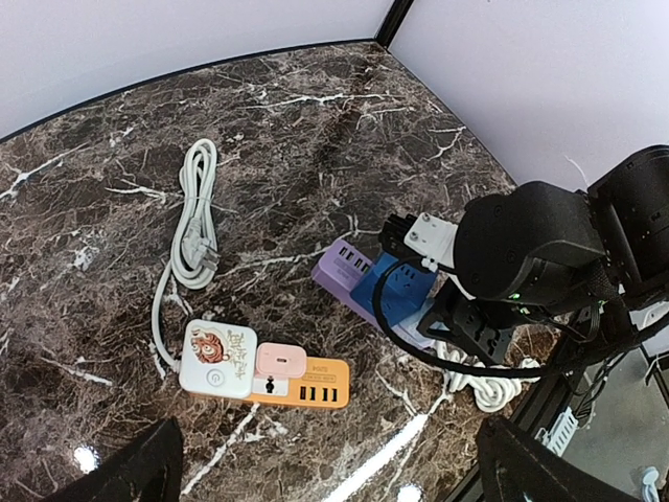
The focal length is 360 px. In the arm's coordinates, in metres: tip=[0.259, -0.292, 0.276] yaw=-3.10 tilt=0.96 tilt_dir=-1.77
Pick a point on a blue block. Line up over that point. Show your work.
Blue block: at (408, 288)
Where the gripper would land: (243, 434)
Offset right in the picture ~ 0.149 m
Offset up in the picture ~ 0.143 m
Picture right, in the arm's axes = (cos(yaw), sin(yaw)) = (cos(-3.10), sin(-3.10)) = (-0.999, -0.042)
Picture up, in the arm's axes = (-sin(yaw), cos(yaw)) = (0.042, -0.999)
Move = offset right * picture right + offset up * picture up = 0.149 * (-0.999, -0.042) + 0.143 * (0.042, -0.999) = (-0.143, -0.149) m
Target = tip + move = (0.259, -0.292) + (-0.143, -0.149) = (0.116, -0.441) m
Length of the move = sqrt((-0.143)**2 + (-0.149)**2) = 0.207 m
Lined up before moving (within 0.02 m)? 0.207 >= 0.02, so no
